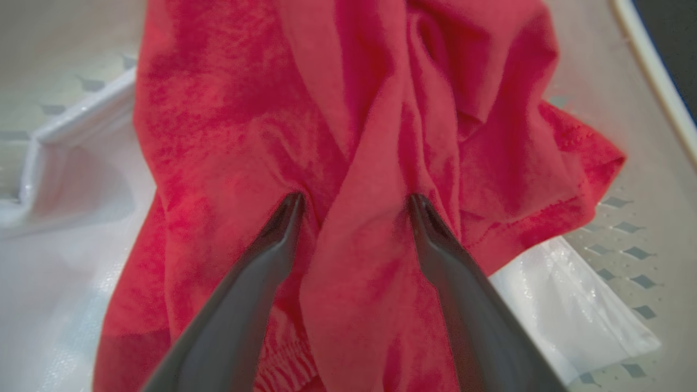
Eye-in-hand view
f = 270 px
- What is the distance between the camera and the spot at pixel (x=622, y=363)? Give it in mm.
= 110
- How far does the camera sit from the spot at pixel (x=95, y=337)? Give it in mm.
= 107
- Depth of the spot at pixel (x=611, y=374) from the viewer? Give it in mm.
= 111
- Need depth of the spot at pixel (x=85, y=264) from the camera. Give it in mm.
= 103
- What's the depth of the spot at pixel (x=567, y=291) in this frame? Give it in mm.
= 131
